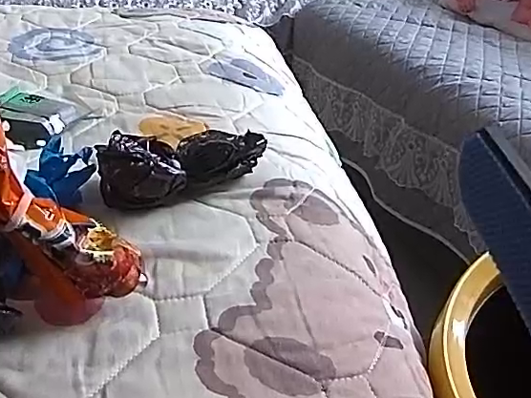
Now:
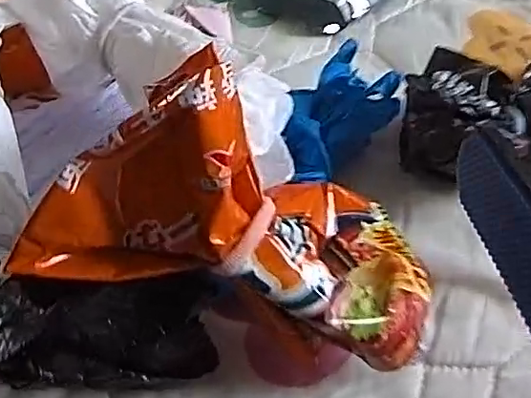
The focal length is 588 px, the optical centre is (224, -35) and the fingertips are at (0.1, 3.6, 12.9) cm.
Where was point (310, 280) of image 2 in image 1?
[61, 228]
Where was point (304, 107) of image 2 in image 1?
[33, 174]
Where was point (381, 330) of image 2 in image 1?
[112, 258]
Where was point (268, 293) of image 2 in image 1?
[40, 236]
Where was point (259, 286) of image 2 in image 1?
[33, 233]
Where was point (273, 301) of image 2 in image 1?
[44, 241]
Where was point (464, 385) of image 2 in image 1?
[184, 306]
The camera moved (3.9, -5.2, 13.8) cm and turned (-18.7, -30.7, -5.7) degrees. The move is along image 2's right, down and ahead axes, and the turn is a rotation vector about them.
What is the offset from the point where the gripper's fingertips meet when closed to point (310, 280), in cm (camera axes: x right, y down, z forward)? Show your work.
Match in image 1: (61, 228)
Lens distortion: large, but it mostly cancels out here
Corrected for the turn = (61, 228) rotated by (18.7, 30.7, 5.7) degrees = (372, 16)
Shift in y = 16 − 280 = -264 px
Pixels from centre = 16 − (-35) = 51 px
Depth = (focal length × move down − pixels from centre × move ahead) ÷ shift = (588 × (-5.2) − 51 × 13.8) ÷ (-264) = (-3057.6 − 703.8) ÷ (-264) = -3761.4 ÷ (-264) = 14.2 cm
Right of the camera ≈ 2.3 cm
Down from the camera ≈ 8.6 cm
Offset = (right, down, depth) − fingertips = (2.3, 8.6, 14.2) − (0.1, 3.6, 12.9) = (2.2, 5.0, 1.3) cm
Between the fingers? no
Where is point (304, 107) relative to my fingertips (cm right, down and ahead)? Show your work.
Match in image 1: (33, 174)
Lens distortion: too large to triangulate
Estimated depth ≈ 24.2 cm
Right of the camera ≈ 3.4 cm
Down from the camera ≈ 6.0 cm
Offset = (right, down, depth) − fingertips = (3.4, 6.0, 24.2) − (0.1, 3.6, 12.9) = (3.3, 2.4, 11.3) cm
Between the fingers? no
